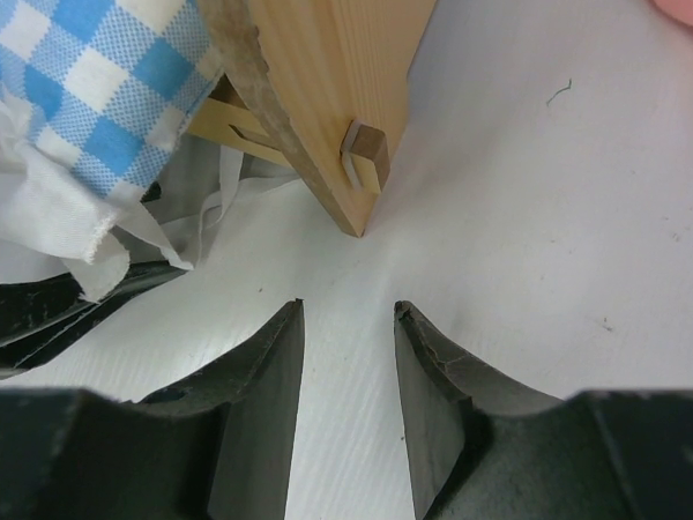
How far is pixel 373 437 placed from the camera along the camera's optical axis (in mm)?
203

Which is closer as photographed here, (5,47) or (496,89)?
(5,47)

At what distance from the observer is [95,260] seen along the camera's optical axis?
0.106 m

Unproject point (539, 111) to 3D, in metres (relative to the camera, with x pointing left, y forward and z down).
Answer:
(-0.092, 0.212, -0.071)

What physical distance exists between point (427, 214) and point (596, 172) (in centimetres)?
8.0

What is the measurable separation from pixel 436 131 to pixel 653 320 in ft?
0.424

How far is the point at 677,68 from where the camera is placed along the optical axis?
206 millimetres

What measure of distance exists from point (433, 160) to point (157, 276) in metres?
0.140

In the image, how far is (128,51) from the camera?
9.2cm

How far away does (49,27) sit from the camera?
0.303 ft

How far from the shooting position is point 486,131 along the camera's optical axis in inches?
8.44

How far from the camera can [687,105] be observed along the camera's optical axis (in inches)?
7.98

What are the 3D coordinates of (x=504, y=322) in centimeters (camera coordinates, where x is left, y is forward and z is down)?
(-7.1, 20.1, 2.8)

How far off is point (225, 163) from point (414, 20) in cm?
11.3

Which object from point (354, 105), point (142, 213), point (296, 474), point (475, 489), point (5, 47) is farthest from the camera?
point (296, 474)

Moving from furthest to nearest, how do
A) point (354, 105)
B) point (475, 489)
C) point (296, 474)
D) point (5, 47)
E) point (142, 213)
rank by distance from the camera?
point (296, 474) → point (142, 213) → point (354, 105) → point (5, 47) → point (475, 489)

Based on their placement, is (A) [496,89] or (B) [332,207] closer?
(B) [332,207]

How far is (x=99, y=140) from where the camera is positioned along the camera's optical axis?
0.096 m

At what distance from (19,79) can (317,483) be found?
7.28 inches

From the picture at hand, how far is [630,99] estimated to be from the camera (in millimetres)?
207

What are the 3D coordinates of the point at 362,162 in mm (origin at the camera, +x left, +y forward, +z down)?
(-5, 130, -28)

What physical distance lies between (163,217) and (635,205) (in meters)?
0.227

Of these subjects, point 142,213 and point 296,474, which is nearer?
point 142,213
